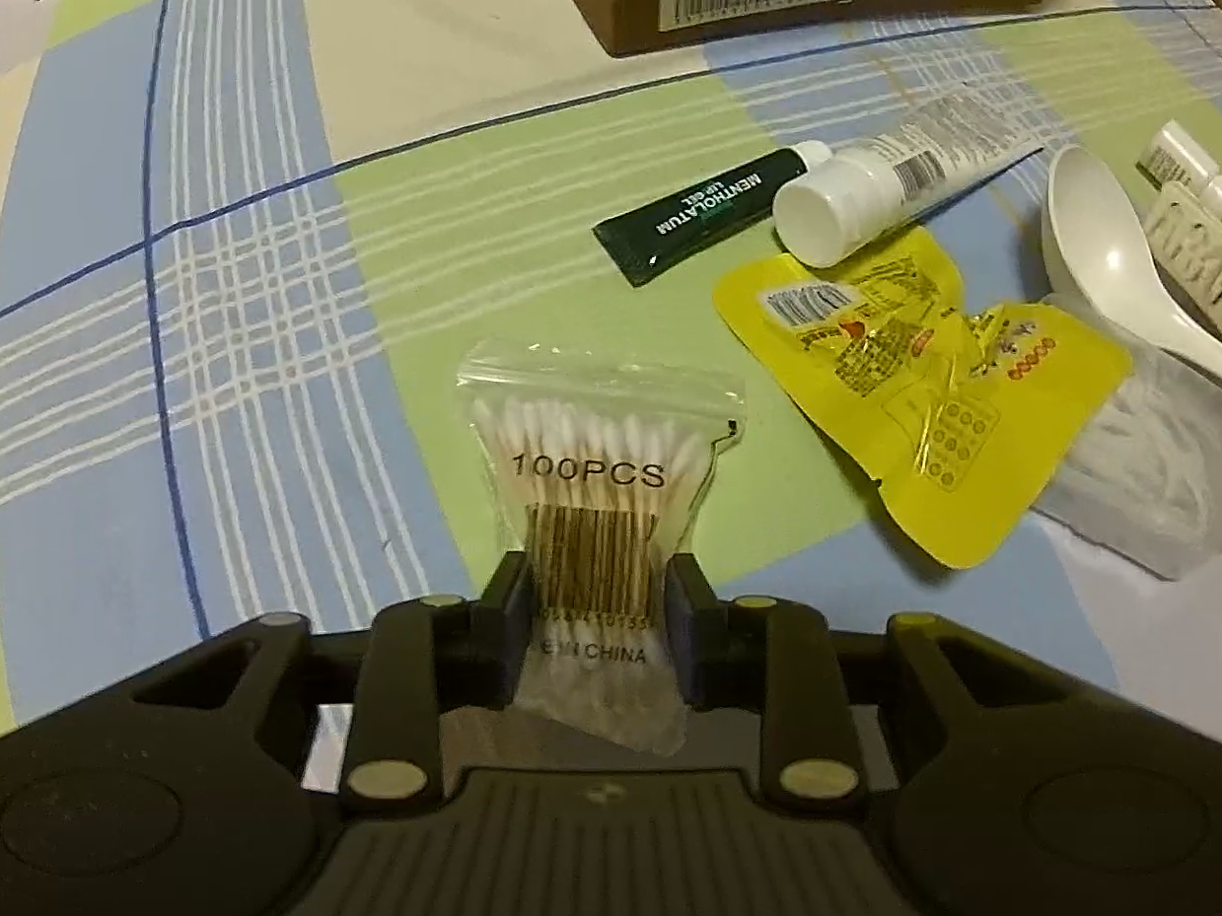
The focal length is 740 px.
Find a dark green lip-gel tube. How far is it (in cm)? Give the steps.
Pixel: (696, 208)
Opposite edges: (694, 183), (723, 240)
Apparent span = √((723 - 694)² + (240 - 183)²) = 64 px
Actual span ≈ 1.9 cm
Distance from the camera = focal length · actual span / apparent span = 740 · 1.9 / 64 = 22.0 cm
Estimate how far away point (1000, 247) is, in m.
0.220
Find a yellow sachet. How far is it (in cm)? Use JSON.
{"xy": [913, 376], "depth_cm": 17.1}
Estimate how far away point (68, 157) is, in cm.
22.9
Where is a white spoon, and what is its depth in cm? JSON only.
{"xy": [1101, 257], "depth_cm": 20.2}
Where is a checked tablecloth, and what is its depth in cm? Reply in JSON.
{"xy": [243, 277], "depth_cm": 20.7}
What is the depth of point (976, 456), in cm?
15.1
